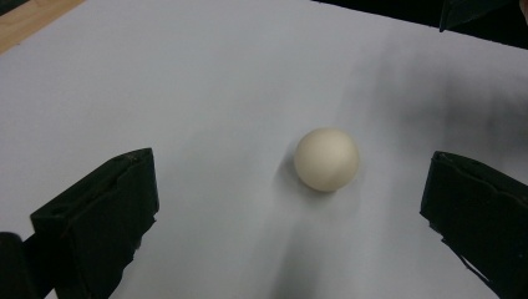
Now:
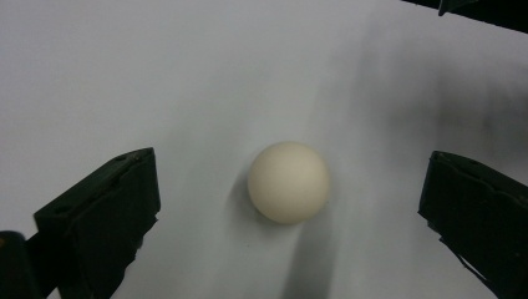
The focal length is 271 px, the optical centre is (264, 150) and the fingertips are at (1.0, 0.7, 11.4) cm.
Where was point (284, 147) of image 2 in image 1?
[323, 132]
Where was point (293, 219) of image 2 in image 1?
[329, 189]
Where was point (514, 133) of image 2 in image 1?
[515, 133]
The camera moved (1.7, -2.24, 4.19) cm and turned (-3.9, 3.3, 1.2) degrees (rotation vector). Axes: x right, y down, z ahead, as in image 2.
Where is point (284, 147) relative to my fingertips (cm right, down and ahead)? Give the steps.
Same point in image 1: (323, 132)
Lens distortion: small
With the camera's turn undone = (323, 132) rotated by (3.9, -3.3, -1.2) degrees = (307, 113)
Disparity in y = 113 - 147 = -34 px
Pixels from centre = 113 - 150 = -37 px
Depth = (focal length * move down - pixels from centre * move ahead) / disparity = (271 * (-2.24) - (-37) * 4.19) / (-34) = (-607.04 - (-155.03)) / (-34) = -452.01 / (-34) = 13.3 cm
Right of the camera = (x - centre x) * depth / focal length = (284 - 264) * 13.3 / 271 = 1.0 cm
Down from the camera = (y - centre y) * depth / focal length = (147 - 150) * 13.3 / 271 = -0.1 cm
From the fingertips = (right, down, depth) - fingertips = (1.0, -0.1, 13.3) - (1.0, 0.7, 11.4) = (0.0, -0.8, 1.9) cm
Would closing now pinch that exact spot? no
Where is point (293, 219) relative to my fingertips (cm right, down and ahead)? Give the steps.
Same point in image 1: (329, 189)
Lens distortion: small
With the camera's turn undone = (329, 189) rotated by (3.9, -3.3, -1.2) degrees = (313, 169)
Disparity in y = 169 - 219 = -50 px
Pixels from centre = 169 - 150 = 19 px
Depth = (focal length * move down - pixels from centre * move ahead) / disparity = (271 * (-2.24) - 19 * 4.19) / (-50) = (-607.04 - 79.61) / (-50) = -686.65 / (-50) = 13.7 cm
Right of the camera = (x - centre x) * depth / focal length = (293 - 264) * 13.7 / 271 = 1.5 cm
Down from the camera = (y - centre y) * depth / focal length = (219 - 150) * 13.7 / 271 = 3.5 cm
From the fingertips = (right, down, depth) - fingertips = (1.5, 3.5, 13.7) - (1.0, 0.7, 11.4) = (0.5, 2.8, 2.3) cm
Would closing now pinch that exact spot? no
